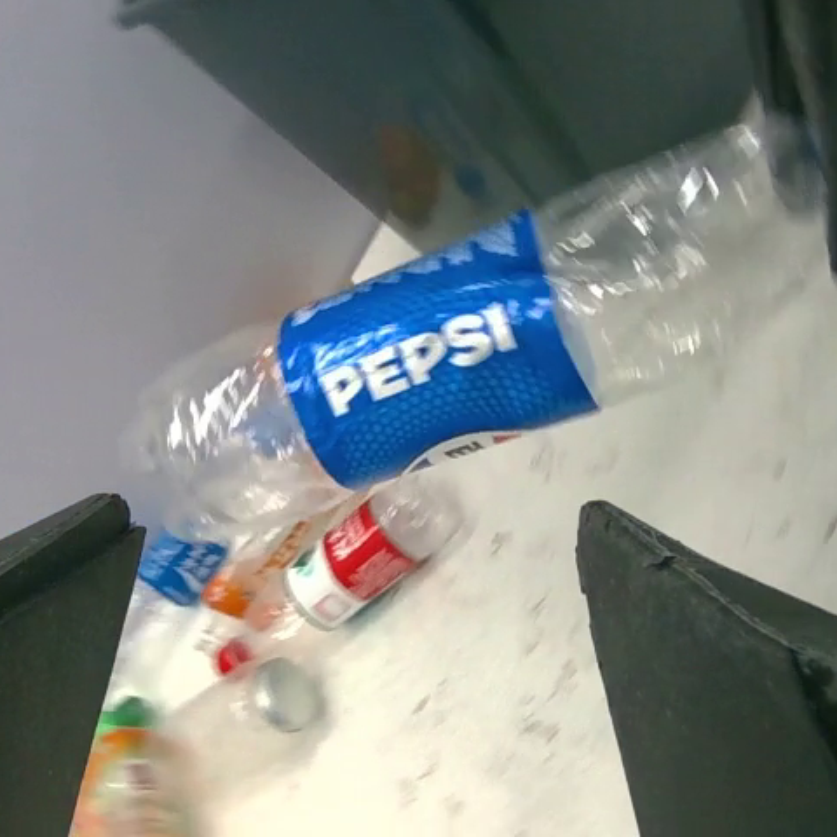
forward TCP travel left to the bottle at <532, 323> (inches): 2.4
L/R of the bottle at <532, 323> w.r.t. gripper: right
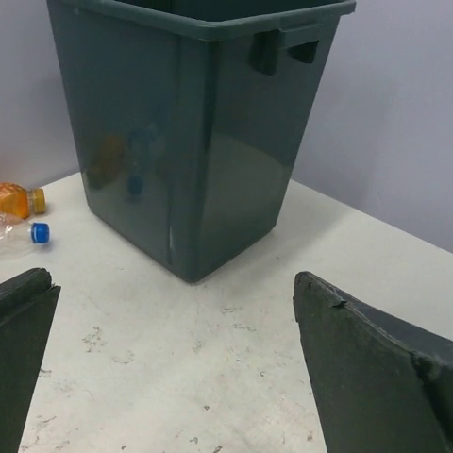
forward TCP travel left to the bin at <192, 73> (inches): 10.6
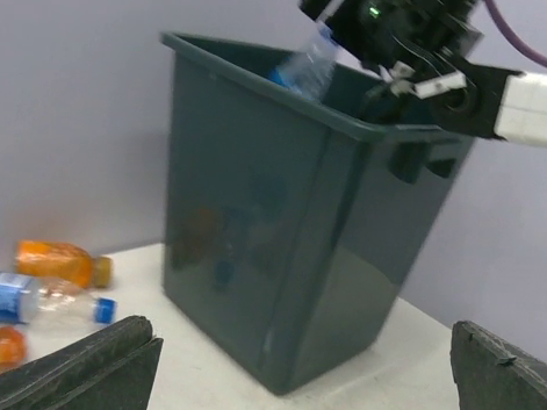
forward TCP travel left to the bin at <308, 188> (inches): 10.8
